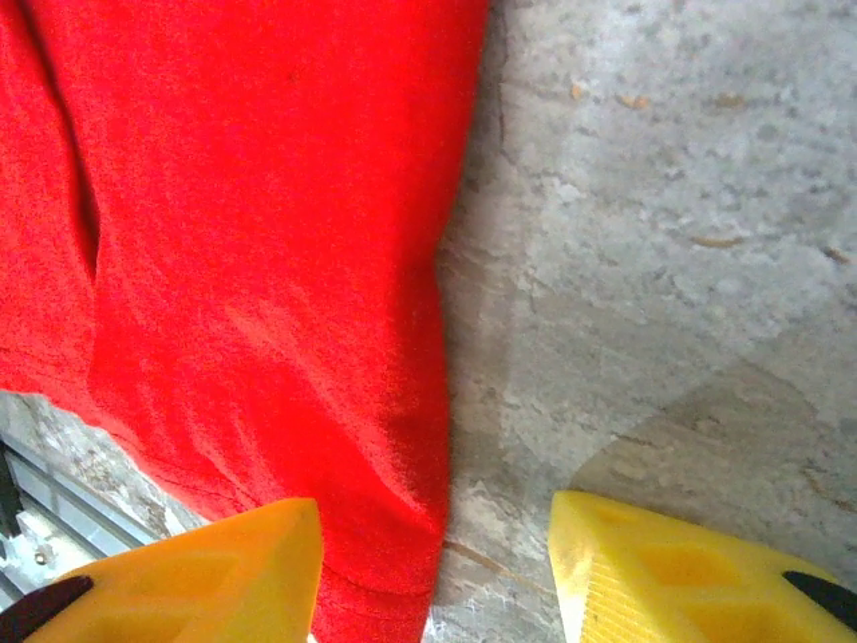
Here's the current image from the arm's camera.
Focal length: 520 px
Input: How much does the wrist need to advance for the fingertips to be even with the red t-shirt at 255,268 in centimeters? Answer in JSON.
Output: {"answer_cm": 3.8}
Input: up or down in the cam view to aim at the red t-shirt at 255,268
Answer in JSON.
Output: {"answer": "up"}
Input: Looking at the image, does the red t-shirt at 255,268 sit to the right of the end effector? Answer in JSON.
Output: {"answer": false}
